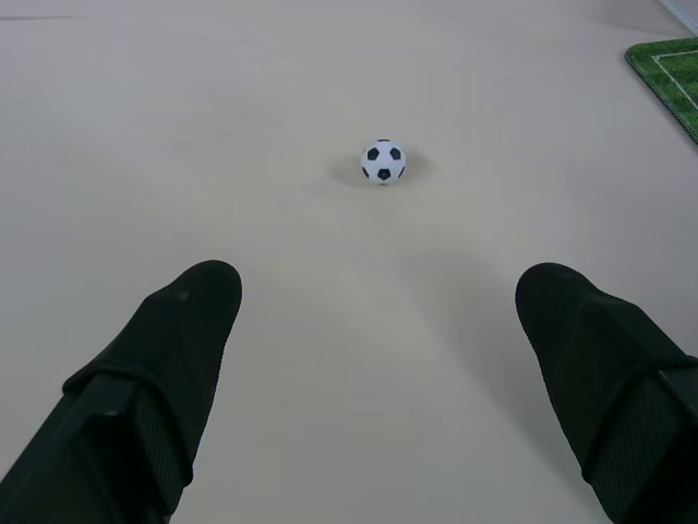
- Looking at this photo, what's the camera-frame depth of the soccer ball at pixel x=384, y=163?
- 22.3 cm
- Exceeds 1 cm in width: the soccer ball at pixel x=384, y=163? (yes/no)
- yes
